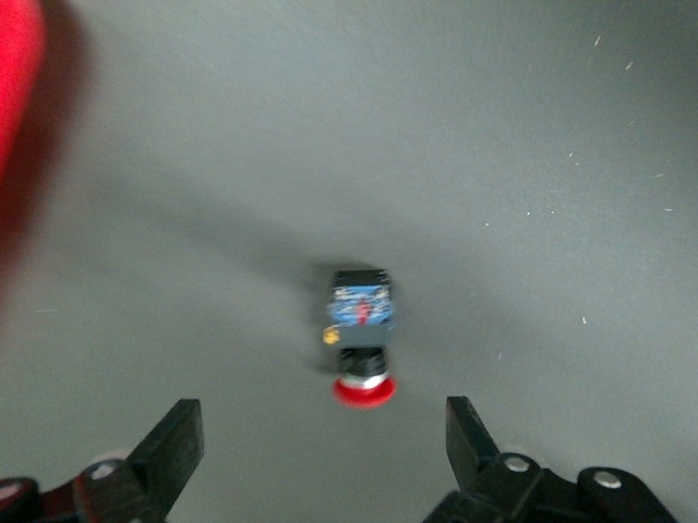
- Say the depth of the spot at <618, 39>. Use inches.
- Approx. 8.7 in
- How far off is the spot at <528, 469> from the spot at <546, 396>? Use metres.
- Approx. 0.208 m
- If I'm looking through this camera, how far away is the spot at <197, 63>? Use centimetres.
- Approx. 22.5 cm
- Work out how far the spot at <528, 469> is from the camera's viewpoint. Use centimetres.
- Approx. 10.2 cm
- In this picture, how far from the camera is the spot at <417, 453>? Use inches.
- Approx. 11.8 in
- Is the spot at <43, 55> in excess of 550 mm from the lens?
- No
